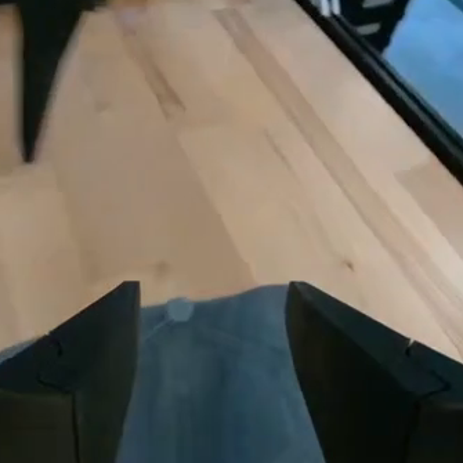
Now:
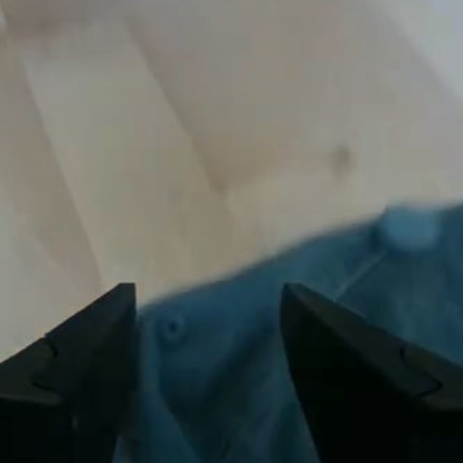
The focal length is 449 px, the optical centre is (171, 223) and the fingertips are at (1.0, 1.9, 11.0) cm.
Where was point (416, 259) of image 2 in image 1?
[181, 325]
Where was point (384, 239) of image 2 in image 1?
[166, 315]
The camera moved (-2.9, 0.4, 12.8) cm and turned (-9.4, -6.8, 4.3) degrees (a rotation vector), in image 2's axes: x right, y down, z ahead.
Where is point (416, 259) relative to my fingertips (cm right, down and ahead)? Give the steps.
In image 1: (181, 325)
Lens distortion: small
Without the rotation = (181, 325) rotated by (9.4, 6.8, -4.3) degrees = (239, 247)
Shift in x = 239 - 416 = -177 px
Pixels from centre = 239 - 171 = 68 px
Depth = (focal length · move right - pixels from centre · move ahead) / shift = (449 · (-2.9) - 68 · 12.8) / (-177) = (-1302.1 - 870.4) / (-177) = -2172.5 / (-177) = 12.3 cm
Right of the camera = (x - centre x) · depth / focal length = (416 - 171) · 12.3 / 449 = 6.7 cm
Down from the camera = (y - centre y) · depth / focal length = (259 - 223) · 12.3 / 449 = 1.0 cm
Offset = (right, down, depth) - fingertips = (6.7, 1.0, 12.3) - (1.0, 1.9, 11.0) = (5.7, -0.9, 1.3) cm
Between the fingers? no
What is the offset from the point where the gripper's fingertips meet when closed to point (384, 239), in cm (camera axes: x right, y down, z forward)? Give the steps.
In image 1: (166, 315)
Lens distortion: small
Without the rotation = (166, 315) rotated by (9.4, 6.8, -4.3) degrees = (223, 239)
Shift in x = 223 - 384 = -161 px
Pixels from centre = 223 - 171 = 52 px
Depth = (focal length · move right - pixels from centre · move ahead) / shift = (449 · (-2.9) - 52 · 12.8) / (-161) = (-1302.1 - 665.6) / (-161) = -1967.7 / (-161) = 12.2 cm
Right of the camera = (x - centre x) · depth / focal length = (384 - 171) · 12.2 / 449 = 5.8 cm
Down from the camera = (y - centre y) · depth / focal length = (239 - 223) · 12.2 / 449 = 0.4 cm
Offset = (right, down, depth) - fingertips = (5.8, 0.4, 12.2) - (1.0, 1.9, 11.0) = (4.8, -1.5, 1.2) cm
Between the fingers? no
